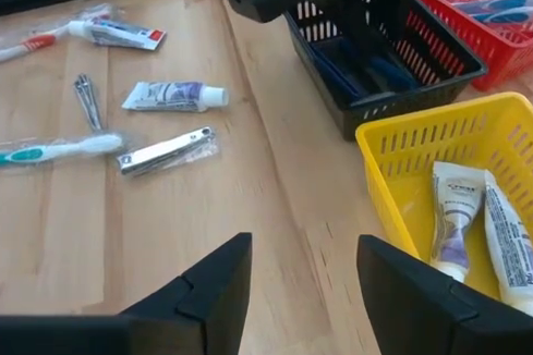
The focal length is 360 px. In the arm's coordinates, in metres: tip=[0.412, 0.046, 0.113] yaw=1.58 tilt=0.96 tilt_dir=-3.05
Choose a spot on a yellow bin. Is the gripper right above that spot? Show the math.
Yellow bin: pixel (488, 133)
Going straight down, the gripper lands at: (317, 333)
Offset right in the picture ≈ 0.125 m
Offset up in the picture ≈ 0.122 m
Picture right, in the arm's axes = (cos(yaw), sin(yaw)) = (cos(1.58), sin(1.58)) = (-0.009, 1.000)
Picture up, in the arm's axes = (-sin(yaw), cos(yaw)) = (-1.000, -0.009)
Move = offset right · picture right + offset up · picture up = 0.125 · (-0.009, 1.000) + 0.122 · (-1.000, -0.009) = (-0.123, 0.124) m
Target = tip + move = (0.412, 0.046) + (-0.123, 0.124) = (0.289, 0.170) m
Distance to move = √((-0.123)² + 0.124²) = 0.175 m
Lined up (within 0.02 m)? 0.175 ≥ 0.02, so no
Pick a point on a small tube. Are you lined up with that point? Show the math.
Small tube: pixel (524, 291)
Going straight down, the gripper lands at: (317, 333)
Offset right in the picture ≈ 0.114 m
Offset up in the picture ≈ 0.015 m
Picture right, in the arm's axes = (cos(yaw), sin(yaw)) = (cos(1.58), sin(1.58)) = (-0.009, 1.000)
Picture up, in the arm's axes = (-sin(yaw), cos(yaw)) = (-1.000, -0.009)
Move = offset right · picture right + offset up · picture up = 0.114 · (-0.009, 1.000) + 0.015 · (-1.000, -0.009) = (-0.016, 0.114) m
Target = tip + move = (0.412, 0.046) + (-0.016, 0.114) = (0.396, 0.160) m
Distance to move = √((-0.016)² + 0.114²) = 0.115 m
Lined up (within 0.02 m)? 0.115 ≥ 0.02, so no
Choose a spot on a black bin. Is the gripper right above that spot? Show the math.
Black bin: pixel (439, 62)
Going straight down, the gripper lands at: (317, 333)
Offset right in the picture ≈ 0.110 m
Offset up in the picture ≈ 0.197 m
Picture right, in the arm's axes = (cos(yaw), sin(yaw)) = (cos(1.58), sin(1.58)) = (-0.009, 1.000)
Picture up, in the arm's axes = (-sin(yaw), cos(yaw)) = (-1.000, -0.009)
Move = offset right · picture right + offset up · picture up = 0.110 · (-0.009, 1.000) + 0.197 · (-1.000, -0.009) = (-0.198, 0.108) m
Target = tip + move = (0.412, 0.046) + (-0.198, 0.108) = (0.214, 0.154) m
Distance to move = √((-0.198)² + 0.108²) = 0.226 m
Lined up (within 0.02 m)? 0.226 ≥ 0.02, so no
